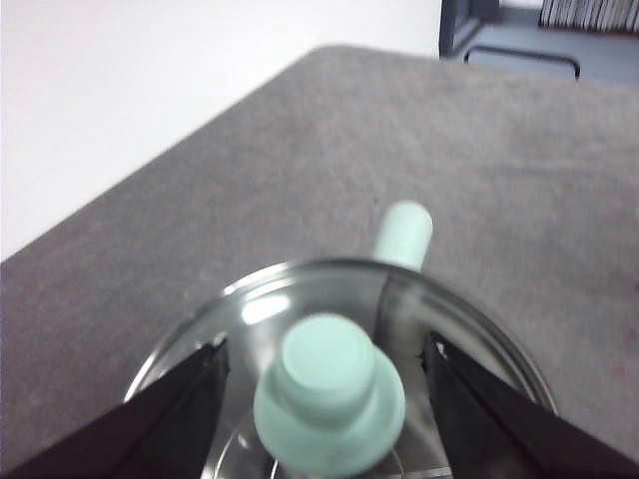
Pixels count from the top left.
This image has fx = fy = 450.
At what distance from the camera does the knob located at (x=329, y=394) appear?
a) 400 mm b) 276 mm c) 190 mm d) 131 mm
d) 131 mm
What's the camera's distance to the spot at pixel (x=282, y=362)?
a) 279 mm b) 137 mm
b) 137 mm
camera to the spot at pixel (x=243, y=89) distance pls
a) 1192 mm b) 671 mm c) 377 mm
b) 671 mm
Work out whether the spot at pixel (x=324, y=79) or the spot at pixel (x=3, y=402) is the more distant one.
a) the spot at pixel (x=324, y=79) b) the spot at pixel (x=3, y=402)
a) the spot at pixel (x=324, y=79)
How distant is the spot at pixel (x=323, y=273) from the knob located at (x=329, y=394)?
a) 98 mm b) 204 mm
a) 98 mm
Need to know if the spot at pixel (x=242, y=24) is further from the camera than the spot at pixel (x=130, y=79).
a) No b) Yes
b) Yes
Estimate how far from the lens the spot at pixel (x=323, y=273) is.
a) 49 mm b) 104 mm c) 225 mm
c) 225 mm
